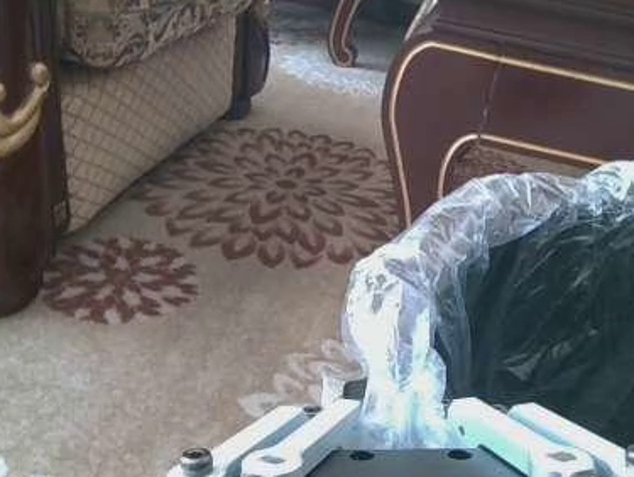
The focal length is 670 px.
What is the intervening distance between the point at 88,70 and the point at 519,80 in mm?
548

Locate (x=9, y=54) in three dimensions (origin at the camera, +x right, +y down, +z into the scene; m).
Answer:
(-0.321, -0.192, 0.714)

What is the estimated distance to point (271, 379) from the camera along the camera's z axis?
2.658ft

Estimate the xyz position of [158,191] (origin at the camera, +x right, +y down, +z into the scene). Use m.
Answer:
(-0.276, -0.081, 1.180)

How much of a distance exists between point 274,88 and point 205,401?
113.6 centimetres

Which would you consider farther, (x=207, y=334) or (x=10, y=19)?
(x=207, y=334)

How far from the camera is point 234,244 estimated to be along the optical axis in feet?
3.490

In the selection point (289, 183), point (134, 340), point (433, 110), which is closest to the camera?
point (433, 110)

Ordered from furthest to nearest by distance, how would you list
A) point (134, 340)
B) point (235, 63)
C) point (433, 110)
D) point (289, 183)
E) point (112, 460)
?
1. point (235, 63)
2. point (289, 183)
3. point (134, 340)
4. point (433, 110)
5. point (112, 460)

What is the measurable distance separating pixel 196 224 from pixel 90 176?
0.671ft

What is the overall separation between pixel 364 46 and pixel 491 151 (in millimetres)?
1565

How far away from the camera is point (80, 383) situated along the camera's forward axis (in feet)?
2.520

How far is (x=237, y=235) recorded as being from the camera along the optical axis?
1.091 meters

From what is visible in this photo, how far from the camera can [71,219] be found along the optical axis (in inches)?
36.80

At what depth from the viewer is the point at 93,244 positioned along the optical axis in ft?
3.328

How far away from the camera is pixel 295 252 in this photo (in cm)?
106.6

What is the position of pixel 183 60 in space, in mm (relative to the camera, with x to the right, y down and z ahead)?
(-227, -304, 1152)

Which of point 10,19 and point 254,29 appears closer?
point 10,19

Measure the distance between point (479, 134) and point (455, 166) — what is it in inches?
1.91

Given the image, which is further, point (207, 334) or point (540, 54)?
point (207, 334)

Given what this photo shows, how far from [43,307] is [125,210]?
0.275 metres

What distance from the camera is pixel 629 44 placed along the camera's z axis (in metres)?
0.656

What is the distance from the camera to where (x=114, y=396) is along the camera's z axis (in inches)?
29.77
